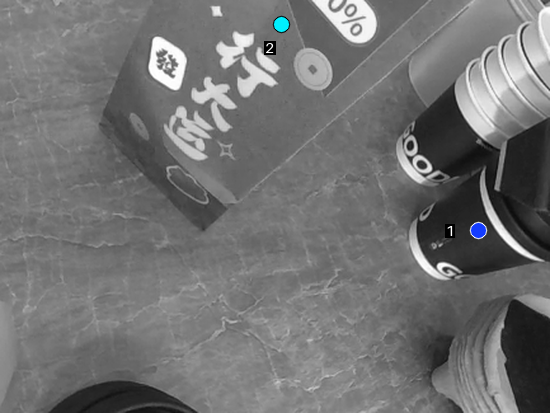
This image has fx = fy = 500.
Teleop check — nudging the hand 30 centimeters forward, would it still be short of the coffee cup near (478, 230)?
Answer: No
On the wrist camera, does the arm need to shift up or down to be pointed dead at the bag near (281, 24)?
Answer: Up
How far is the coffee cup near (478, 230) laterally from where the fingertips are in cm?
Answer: Right by 16.6 centimeters
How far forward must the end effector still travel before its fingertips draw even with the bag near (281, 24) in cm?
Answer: 15.7 centimeters
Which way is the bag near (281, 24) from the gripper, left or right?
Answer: Right
